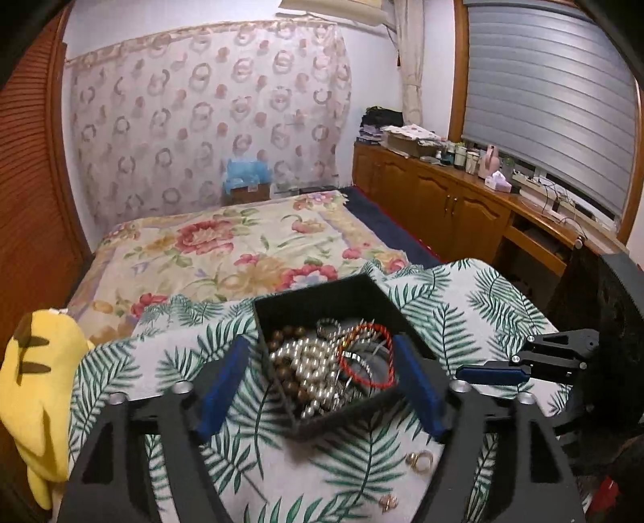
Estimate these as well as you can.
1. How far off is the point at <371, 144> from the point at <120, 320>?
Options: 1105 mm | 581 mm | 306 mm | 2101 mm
2101 mm
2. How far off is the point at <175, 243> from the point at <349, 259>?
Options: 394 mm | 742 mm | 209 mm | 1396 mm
742 mm
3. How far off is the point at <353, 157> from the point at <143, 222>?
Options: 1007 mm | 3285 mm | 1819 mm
1819 mm
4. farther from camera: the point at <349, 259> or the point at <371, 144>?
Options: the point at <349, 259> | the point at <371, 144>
the point at <371, 144>
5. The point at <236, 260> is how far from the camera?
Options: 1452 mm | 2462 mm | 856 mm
856 mm
